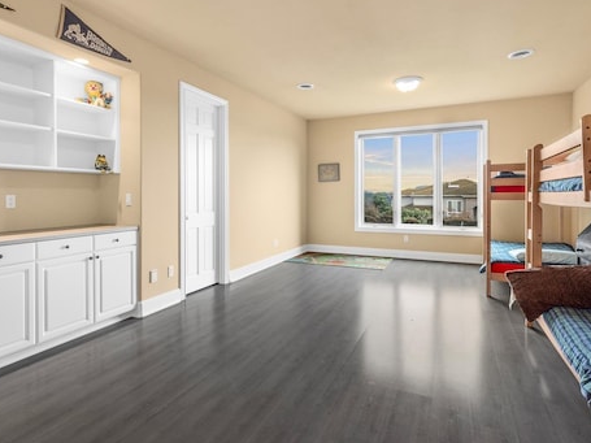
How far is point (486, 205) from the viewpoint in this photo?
4.30 metres

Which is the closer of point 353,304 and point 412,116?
point 353,304

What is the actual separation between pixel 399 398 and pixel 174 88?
3561 millimetres

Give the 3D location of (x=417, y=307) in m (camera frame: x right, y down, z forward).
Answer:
(1.27, 0.88, 3.73)

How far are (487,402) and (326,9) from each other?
2983mm

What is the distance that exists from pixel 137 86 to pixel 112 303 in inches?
81.4

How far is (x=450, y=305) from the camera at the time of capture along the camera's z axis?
378cm

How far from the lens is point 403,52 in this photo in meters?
3.69

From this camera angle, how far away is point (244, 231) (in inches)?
204

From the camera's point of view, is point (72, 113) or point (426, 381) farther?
point (72, 113)

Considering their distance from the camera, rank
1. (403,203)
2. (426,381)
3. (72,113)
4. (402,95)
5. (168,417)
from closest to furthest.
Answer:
(168,417), (426,381), (72,113), (402,95), (403,203)

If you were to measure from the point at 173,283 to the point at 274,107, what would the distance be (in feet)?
11.3

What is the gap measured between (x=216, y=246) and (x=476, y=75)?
4040 mm

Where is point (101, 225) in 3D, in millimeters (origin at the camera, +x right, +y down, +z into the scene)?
(-1928, 32, 3501)

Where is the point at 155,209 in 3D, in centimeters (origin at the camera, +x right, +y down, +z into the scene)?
(-145, -13, 363)

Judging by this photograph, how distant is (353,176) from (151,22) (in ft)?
14.9

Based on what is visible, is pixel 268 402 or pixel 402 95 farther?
pixel 402 95

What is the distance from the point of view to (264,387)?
2.25m

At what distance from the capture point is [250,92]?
17.0 feet

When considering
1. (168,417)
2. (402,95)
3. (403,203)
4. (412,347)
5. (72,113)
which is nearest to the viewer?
(168,417)

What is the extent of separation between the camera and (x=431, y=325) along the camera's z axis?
3.23m

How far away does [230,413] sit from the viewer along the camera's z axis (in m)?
1.99

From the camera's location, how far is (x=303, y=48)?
11.8 ft
